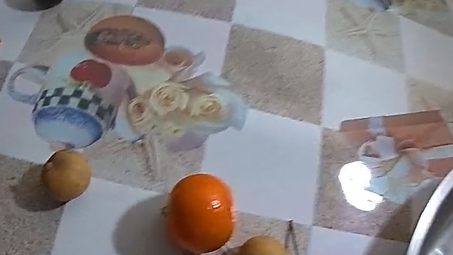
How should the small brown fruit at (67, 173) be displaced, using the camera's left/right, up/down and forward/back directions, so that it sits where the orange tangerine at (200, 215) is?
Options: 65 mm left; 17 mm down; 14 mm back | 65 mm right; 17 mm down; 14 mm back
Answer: 65 mm right; 17 mm down; 14 mm back
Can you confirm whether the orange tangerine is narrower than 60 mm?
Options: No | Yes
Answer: Yes
